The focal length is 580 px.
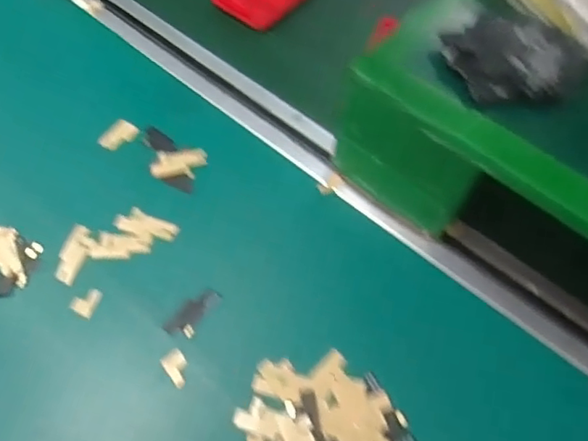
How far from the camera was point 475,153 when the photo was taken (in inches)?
12.96

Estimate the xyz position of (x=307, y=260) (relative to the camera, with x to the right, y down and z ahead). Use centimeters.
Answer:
(0.8, 2.7, 40.9)

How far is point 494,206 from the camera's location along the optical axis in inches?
17.87

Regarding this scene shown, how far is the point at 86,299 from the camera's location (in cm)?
36.3

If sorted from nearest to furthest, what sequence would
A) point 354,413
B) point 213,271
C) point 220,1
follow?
1. point 354,413
2. point 213,271
3. point 220,1

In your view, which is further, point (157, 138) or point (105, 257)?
point (157, 138)

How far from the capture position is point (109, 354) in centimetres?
36.0

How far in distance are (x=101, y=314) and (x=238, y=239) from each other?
0.103m

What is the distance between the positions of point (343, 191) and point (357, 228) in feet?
0.094

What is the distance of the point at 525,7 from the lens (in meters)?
0.351

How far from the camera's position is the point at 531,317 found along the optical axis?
1.283 ft

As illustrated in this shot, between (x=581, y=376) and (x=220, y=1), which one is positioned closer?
(x=581, y=376)

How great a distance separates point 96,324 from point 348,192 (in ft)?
0.636

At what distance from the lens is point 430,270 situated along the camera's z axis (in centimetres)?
40.7

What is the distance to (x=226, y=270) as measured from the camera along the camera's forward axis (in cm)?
39.4

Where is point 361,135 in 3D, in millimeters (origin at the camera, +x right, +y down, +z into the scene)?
(42, -55, 370)

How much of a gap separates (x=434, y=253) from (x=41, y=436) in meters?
0.272

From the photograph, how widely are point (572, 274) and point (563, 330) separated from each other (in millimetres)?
54

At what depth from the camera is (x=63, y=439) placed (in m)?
0.338

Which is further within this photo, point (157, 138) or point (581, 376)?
point (157, 138)

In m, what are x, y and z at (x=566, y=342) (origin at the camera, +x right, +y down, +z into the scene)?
(0.167, 0.075, 0.383)

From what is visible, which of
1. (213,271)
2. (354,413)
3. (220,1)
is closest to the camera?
(354,413)

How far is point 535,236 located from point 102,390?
31.8 centimetres
